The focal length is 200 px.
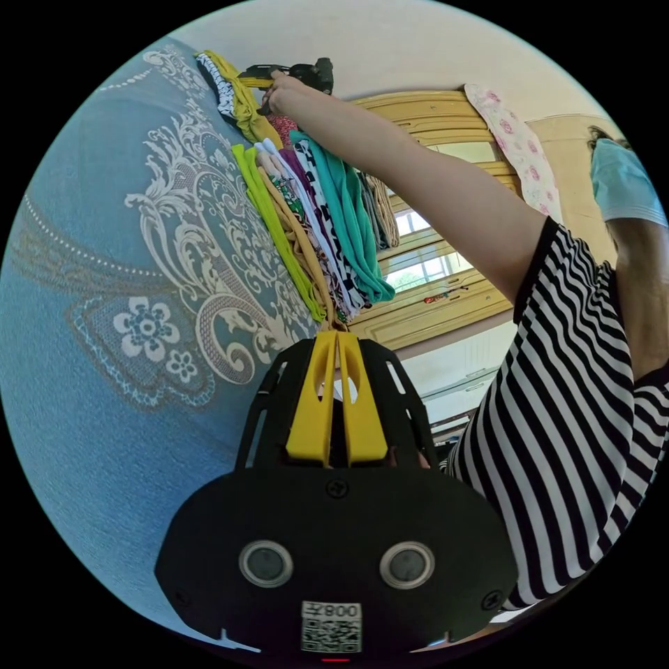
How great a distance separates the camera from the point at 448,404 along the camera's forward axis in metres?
2.671

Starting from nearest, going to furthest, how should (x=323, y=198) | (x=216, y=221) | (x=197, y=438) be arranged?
(x=197, y=438), (x=216, y=221), (x=323, y=198)

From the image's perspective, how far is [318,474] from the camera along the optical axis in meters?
0.049

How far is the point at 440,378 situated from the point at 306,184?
2708 mm

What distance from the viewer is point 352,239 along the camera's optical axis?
431mm

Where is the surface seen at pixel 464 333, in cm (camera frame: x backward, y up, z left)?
(-203.5, 2.2, -155.5)

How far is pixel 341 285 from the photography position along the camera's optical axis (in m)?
0.479

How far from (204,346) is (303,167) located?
438 millimetres

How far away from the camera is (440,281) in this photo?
1.746 m

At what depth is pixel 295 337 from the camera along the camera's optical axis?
359 millimetres

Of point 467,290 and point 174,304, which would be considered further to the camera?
point 467,290

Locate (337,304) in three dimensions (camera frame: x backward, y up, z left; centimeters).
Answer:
(-49.8, 7.6, -0.8)

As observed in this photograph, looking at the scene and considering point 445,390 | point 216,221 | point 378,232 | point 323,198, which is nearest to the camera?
point 216,221

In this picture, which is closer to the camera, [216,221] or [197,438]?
[197,438]

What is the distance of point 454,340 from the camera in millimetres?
2056

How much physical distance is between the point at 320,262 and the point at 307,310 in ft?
0.386

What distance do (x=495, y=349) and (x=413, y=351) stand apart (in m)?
1.310

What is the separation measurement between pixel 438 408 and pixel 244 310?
326.7 cm

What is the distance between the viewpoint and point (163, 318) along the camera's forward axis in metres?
0.125

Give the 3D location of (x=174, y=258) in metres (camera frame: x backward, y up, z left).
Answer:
(-0.153, 0.079, 0.163)

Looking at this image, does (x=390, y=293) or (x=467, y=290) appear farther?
(x=467, y=290)

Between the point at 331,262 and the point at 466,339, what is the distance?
229.8cm

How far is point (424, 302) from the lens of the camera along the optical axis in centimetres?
185.8
